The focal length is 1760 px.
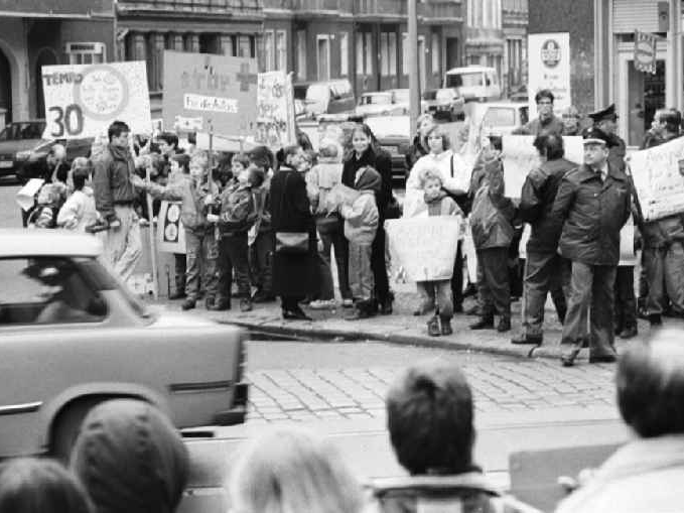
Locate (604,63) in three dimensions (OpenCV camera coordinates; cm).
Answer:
(368, -269, 2465)

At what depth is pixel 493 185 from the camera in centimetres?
1497

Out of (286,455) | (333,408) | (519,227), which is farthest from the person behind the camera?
(519,227)

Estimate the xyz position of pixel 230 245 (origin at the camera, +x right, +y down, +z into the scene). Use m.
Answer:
(-1.10, -0.11, 17.28)

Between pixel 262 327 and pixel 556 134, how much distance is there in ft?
12.1

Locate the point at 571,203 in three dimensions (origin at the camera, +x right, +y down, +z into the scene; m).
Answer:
(1.73, -0.40, 13.29)

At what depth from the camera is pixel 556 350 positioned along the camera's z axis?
46.3ft

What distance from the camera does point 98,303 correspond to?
389 inches

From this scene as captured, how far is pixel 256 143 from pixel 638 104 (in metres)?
7.01

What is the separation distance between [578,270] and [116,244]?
6.24m

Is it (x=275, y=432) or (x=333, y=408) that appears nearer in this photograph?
(x=275, y=432)

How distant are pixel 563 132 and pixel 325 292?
280 centimetres

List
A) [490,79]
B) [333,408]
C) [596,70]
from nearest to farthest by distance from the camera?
[333,408]
[596,70]
[490,79]

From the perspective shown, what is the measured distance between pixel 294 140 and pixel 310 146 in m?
2.23

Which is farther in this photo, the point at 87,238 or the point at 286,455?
the point at 87,238

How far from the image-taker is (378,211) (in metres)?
16.6

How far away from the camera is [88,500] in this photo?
12.6 ft

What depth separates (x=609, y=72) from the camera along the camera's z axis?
24.7 meters

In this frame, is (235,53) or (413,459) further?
(235,53)

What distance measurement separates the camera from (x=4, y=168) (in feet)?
133

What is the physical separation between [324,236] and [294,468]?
12741 mm

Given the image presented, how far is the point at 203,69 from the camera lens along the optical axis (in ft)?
62.4

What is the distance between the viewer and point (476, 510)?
4790 mm
